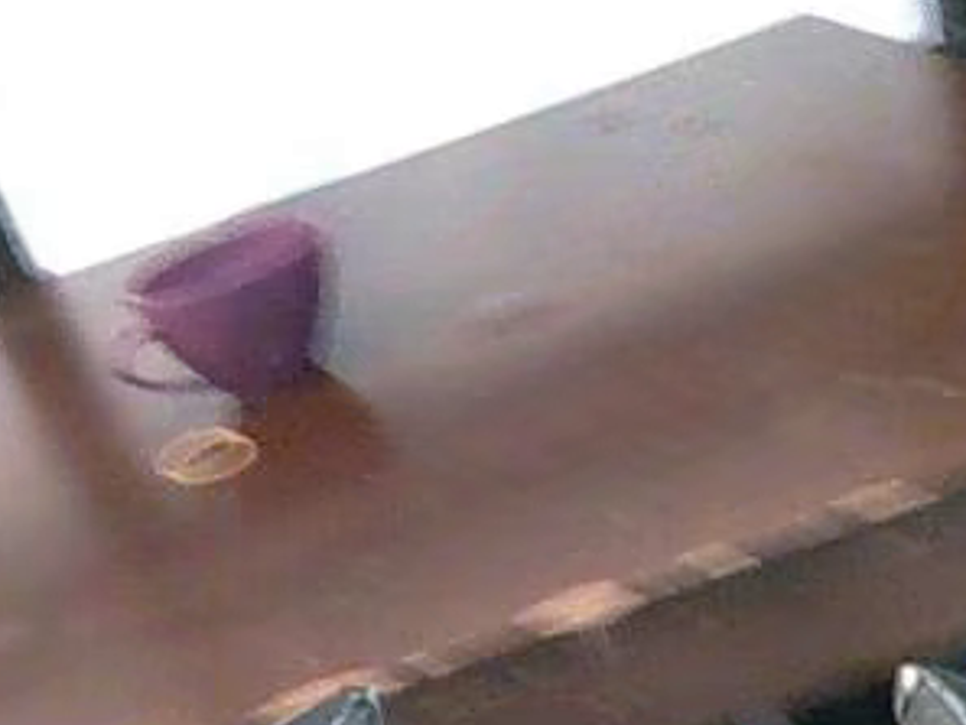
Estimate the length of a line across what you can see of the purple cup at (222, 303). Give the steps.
Physical size ≈ 8.2 cm
Edge pixels: (129, 290), (319, 317)
Size in the image = sqrt((319 - 129)^2 + (317 - 290)^2) = 192 px
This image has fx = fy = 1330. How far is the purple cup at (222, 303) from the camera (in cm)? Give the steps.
Distance = focal length * physical size / size in the image = 1330 * 8.2 / 192 = 56.8 cm
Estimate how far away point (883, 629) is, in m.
0.395
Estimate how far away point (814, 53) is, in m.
0.816
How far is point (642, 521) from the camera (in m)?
0.393
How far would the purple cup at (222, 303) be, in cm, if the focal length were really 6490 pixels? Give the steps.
Distance = focal length * physical size / size in the image = 6490 * 8.2 / 192 = 277.2 cm
